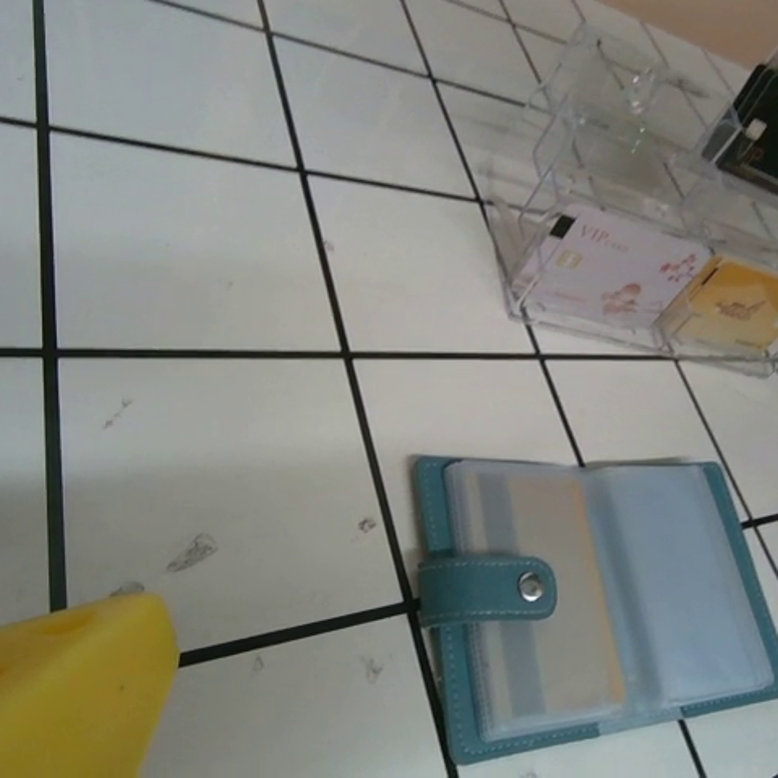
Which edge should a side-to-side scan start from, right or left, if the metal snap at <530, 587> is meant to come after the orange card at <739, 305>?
right
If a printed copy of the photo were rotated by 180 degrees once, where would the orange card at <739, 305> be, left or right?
left
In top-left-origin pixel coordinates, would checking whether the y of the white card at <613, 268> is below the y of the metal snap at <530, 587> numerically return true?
yes
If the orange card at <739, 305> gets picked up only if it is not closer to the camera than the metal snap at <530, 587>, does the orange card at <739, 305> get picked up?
yes
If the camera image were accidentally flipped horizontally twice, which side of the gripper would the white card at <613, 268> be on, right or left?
right
